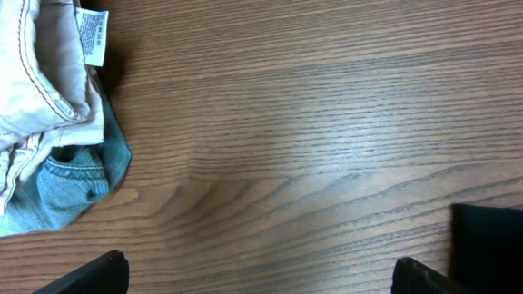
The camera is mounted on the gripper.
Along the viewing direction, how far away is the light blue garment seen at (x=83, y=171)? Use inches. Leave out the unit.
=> 8.1
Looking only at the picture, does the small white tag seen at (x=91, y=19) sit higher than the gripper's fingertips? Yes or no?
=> yes
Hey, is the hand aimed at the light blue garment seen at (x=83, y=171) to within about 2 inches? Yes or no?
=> no
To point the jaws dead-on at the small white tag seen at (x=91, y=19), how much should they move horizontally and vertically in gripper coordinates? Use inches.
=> 4.5 left, 2.9 up
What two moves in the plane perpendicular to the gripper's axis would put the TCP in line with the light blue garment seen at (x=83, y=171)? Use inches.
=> 4.9 left, 0.9 down
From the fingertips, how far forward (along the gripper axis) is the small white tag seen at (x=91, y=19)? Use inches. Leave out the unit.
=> 5.8
